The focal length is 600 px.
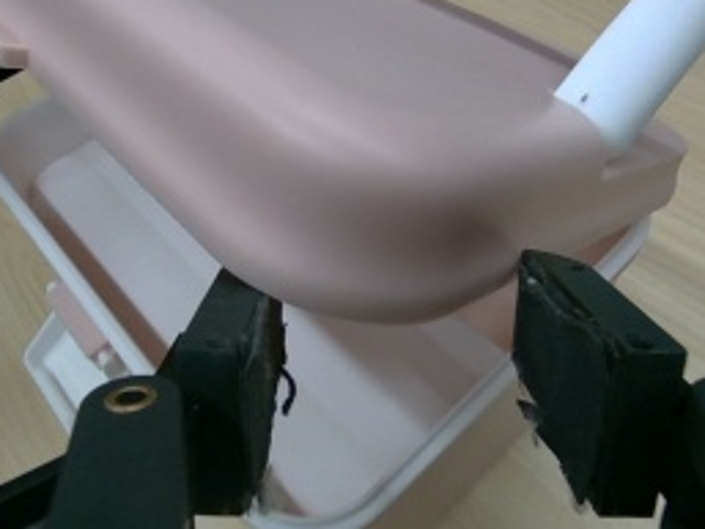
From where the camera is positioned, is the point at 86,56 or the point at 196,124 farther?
the point at 86,56

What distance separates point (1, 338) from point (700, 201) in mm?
409

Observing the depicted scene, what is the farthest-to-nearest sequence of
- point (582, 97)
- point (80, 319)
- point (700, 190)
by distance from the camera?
point (700, 190) → point (80, 319) → point (582, 97)

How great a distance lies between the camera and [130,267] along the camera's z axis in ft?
0.725

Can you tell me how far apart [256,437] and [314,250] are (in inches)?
1.05

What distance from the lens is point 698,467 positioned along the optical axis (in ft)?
0.212

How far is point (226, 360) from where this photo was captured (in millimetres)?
71

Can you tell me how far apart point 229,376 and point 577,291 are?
0.049 m

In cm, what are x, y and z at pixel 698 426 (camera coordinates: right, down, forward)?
(3.8, 1.8, 6.6)

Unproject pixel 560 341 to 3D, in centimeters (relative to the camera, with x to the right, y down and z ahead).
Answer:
(2.8, 1.0, 8.2)

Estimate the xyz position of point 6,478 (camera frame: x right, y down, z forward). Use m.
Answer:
(-0.170, 0.105, 0.291)

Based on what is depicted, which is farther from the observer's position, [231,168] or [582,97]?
[582,97]

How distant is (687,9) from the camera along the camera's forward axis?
0.109 m

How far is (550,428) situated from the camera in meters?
0.086

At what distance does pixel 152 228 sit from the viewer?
0.233 metres

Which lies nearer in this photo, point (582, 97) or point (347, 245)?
point (347, 245)

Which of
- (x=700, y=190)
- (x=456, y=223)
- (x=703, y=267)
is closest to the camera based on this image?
(x=456, y=223)

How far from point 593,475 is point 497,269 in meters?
0.035

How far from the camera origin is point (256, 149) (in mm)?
86

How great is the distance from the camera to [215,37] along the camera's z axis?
9.5 cm

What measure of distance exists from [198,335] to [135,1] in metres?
0.084

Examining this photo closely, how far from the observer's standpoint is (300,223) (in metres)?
0.088

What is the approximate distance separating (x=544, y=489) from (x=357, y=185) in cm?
22.7
